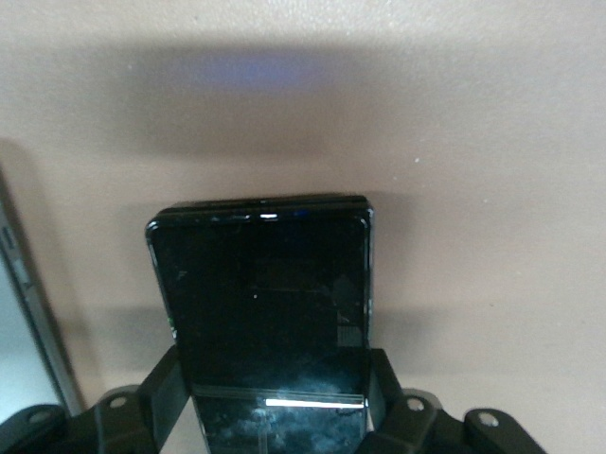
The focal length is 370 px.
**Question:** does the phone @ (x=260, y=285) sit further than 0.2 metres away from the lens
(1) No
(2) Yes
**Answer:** 1

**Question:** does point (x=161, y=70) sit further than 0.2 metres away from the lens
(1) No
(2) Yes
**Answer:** 1

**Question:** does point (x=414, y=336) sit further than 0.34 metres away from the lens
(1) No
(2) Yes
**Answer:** 1

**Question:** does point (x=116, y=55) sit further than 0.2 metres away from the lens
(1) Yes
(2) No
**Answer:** 2

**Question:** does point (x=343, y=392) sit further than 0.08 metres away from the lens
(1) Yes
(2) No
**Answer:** 1

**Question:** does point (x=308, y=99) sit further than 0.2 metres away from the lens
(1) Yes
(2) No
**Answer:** 2

